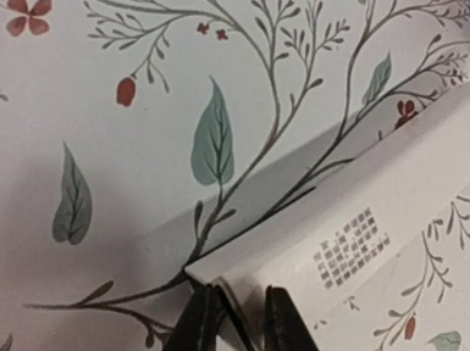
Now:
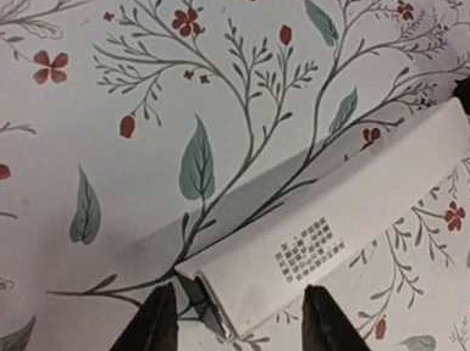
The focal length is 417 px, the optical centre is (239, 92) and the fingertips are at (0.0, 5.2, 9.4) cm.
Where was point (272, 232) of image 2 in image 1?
[310, 226]
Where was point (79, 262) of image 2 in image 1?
[66, 267]
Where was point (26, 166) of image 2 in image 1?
out of view
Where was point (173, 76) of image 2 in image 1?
[184, 29]
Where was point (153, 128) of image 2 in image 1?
[158, 94]
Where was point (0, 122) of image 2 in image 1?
out of view
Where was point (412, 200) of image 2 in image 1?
[456, 189]
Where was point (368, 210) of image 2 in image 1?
[414, 200]
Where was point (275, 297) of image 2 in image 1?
[311, 307]
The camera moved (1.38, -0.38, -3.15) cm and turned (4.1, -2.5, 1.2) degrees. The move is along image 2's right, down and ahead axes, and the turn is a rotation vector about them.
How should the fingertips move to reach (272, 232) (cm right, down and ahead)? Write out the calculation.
Same point in image 1: (310, 226)
Lens distortion: small
Corrected for the turn = (310, 226) rotated by (-4.1, 2.5, -1.2) degrees = (334, 259)
Shift in x = 334 - 272 = 62 px
Pixels from centre = 334 - 239 = 95 px
Depth = (focal length * move right - pixels from centre * move ahead) / shift = (417 * 1.38 - 95 * (-3.15)) / 62 = (575.46 - (-299.25)) / 62 = 874.71 / 62 = 14.1 cm
Right of the camera: about 1.2 cm
Down from the camera: about 4.9 cm
Offset = (right, down, depth) - fingertips = (1.2, 4.9, 14.1) - (0.0, 5.2, 9.4) = (1.2, -0.3, 4.7) cm
Between the fingers? no
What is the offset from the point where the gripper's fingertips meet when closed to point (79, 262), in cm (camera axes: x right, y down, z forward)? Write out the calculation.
Same point in image 1: (66, 267)
Lens distortion: large, but it has little effect on this depth
Corrected for the turn = (66, 267) rotated by (-4.1, 2.5, -1.2) degrees = (86, 303)
Shift in y = 303 - 262 = 41 px
Pixels from centre = 303 - 92 = 211 px
Depth = (focal length * move down - pixels from centre * move ahead) / shift = (417 * (-0.38) - 211 * (-3.15)) / 41 = (-158.46 - (-664.65)) / 41 = 506.19 / 41 = 12.3 cm
Right of the camera: about -5.3 cm
Down from the camera: about 5.7 cm
Offset = (right, down, depth) - fingertips = (-5.3, 5.7, 12.3) - (0.0, 5.2, 9.4) = (-5.3, 0.5, 2.9) cm
Between the fingers? no
